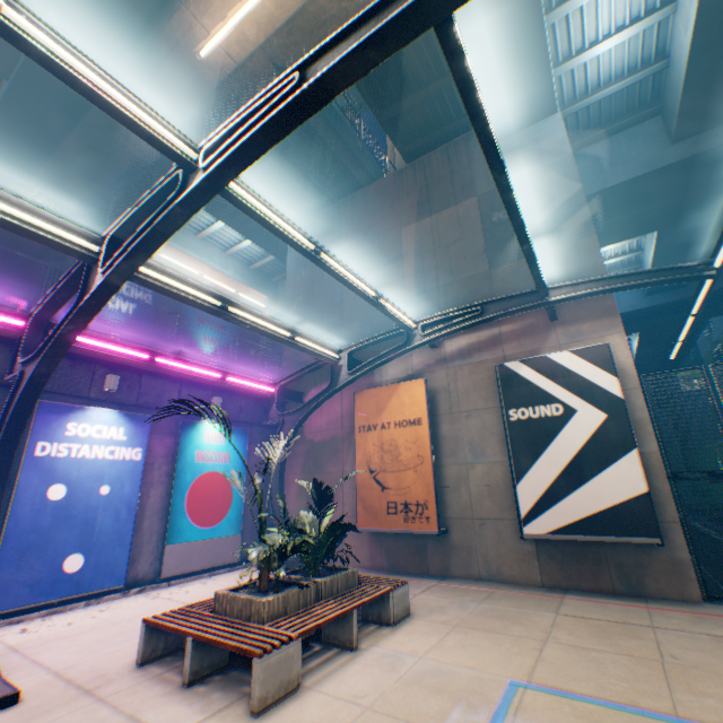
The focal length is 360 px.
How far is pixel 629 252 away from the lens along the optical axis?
21.8 metres

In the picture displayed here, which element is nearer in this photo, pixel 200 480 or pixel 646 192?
pixel 200 480

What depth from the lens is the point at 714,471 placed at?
7.82 meters

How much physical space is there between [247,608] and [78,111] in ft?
45.3

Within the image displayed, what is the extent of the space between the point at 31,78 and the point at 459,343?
14067mm

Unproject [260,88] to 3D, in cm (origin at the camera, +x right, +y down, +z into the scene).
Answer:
(-303, -817, 1082)

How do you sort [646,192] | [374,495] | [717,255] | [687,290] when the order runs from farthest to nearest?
[687,290]
[646,192]
[374,495]
[717,255]

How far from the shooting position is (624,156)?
13.9 meters

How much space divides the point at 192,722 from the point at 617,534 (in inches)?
323

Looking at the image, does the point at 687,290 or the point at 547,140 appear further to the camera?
the point at 687,290

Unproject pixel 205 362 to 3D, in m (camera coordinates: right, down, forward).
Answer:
(-5.43, 0.02, 12.55)

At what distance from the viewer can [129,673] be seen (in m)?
5.17

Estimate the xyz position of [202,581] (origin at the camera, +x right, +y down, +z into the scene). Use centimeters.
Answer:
(-457, 633, 1041)

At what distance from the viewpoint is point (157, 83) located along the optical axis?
30.5 feet

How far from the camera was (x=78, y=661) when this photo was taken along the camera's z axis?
5.61m

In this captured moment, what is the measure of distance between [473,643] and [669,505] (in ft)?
18.4

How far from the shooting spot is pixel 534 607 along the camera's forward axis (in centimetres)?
739

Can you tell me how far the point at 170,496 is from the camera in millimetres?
10531

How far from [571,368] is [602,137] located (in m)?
11.2

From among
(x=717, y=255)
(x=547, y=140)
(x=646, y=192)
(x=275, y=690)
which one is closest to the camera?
(x=275, y=690)

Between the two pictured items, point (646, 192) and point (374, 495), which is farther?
point (646, 192)

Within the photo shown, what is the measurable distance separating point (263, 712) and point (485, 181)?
47.8 feet

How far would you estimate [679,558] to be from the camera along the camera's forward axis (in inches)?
303
